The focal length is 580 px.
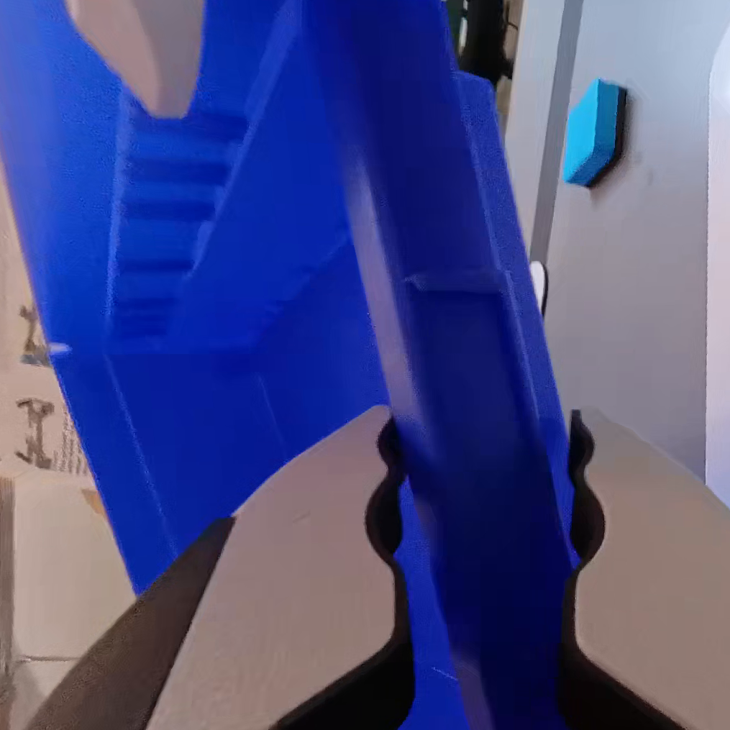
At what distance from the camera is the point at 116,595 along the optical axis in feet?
15.30

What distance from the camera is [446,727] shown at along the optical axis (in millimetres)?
202

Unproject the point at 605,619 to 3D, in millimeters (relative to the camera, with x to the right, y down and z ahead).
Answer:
(31, 33, 67)

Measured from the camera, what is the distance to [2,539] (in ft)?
15.14

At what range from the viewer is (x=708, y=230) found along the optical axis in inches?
10.36

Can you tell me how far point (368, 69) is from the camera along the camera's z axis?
0.382 feet

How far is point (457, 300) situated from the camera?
111mm

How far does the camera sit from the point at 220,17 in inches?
5.40

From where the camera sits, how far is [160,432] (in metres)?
0.34

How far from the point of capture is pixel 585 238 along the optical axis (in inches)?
16.15
